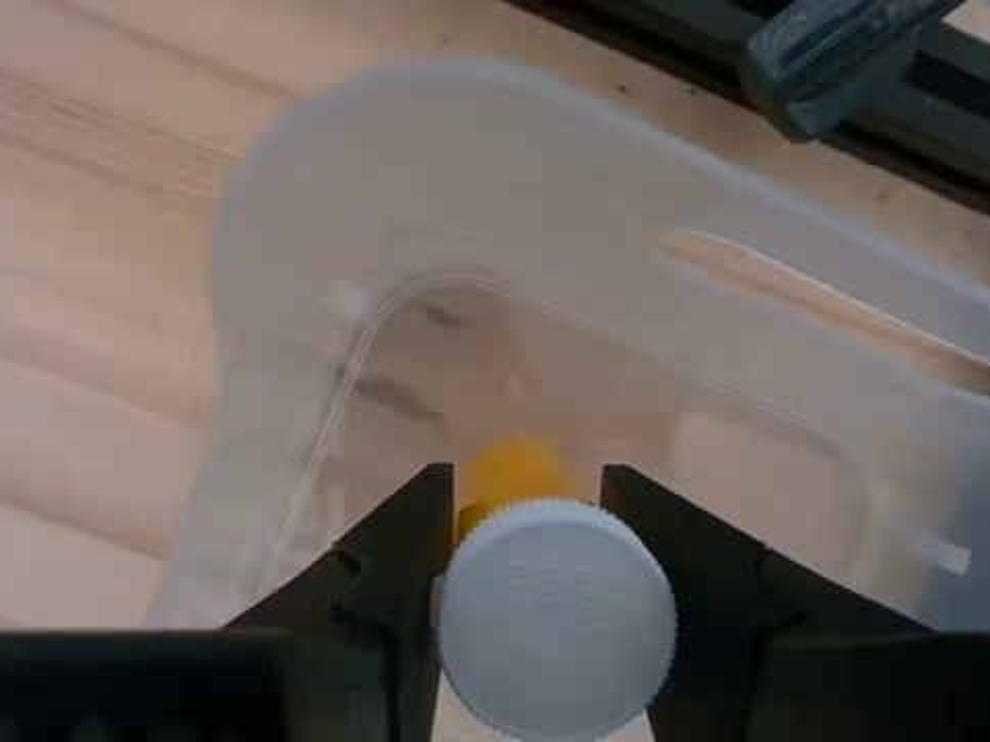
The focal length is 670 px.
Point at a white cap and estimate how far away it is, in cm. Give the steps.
Position in the image: (555, 604)
Opposite edges: (440, 620), (675, 620)
Apparent size = 675 - 440 = 235 px
True size ~ 2.4 cm
Depth = focal length * true size / apparent size = 670 * 2.4 / 235 = 6.8 cm
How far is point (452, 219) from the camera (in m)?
0.140
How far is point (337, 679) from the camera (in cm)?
4.4
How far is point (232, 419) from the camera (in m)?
0.140
